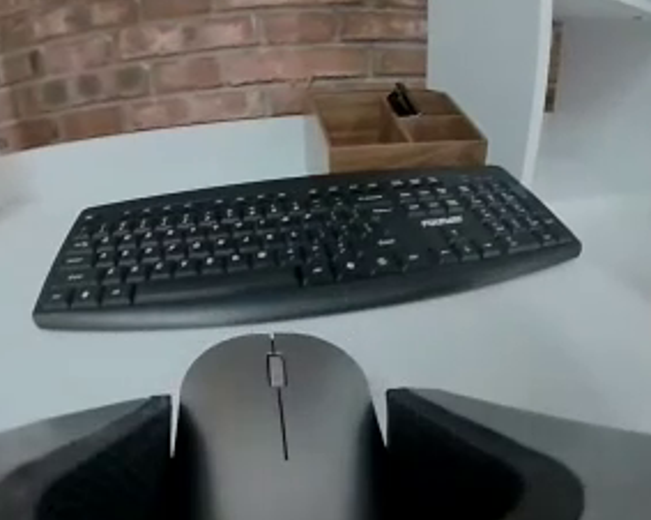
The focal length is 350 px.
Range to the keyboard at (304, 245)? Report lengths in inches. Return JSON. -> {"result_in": 10.3}
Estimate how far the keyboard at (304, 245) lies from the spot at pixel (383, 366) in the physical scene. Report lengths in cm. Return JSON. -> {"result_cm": 10.6}
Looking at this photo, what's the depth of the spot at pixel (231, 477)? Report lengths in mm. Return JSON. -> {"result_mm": 78}
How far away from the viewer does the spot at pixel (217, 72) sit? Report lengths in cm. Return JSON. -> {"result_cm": 48.7}
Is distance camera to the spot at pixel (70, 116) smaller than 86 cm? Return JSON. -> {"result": true}
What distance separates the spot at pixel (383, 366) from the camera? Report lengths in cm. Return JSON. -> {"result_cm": 20.5}
